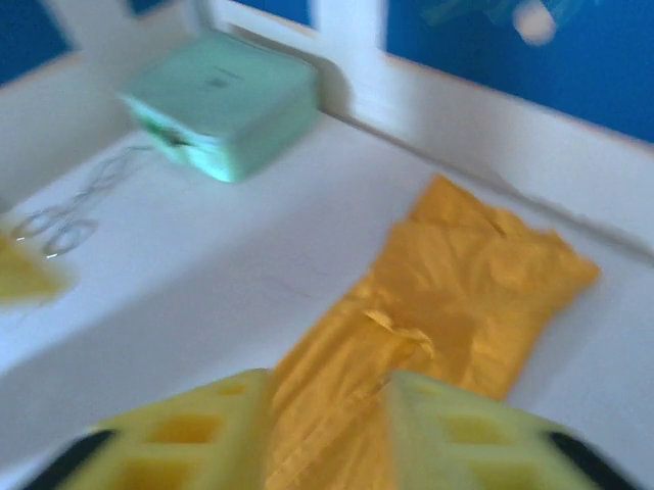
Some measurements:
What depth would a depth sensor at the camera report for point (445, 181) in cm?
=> around 56.1 centimetres
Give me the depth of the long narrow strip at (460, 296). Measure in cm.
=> around 47.1 centimetres
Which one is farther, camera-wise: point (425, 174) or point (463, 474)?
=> point (425, 174)
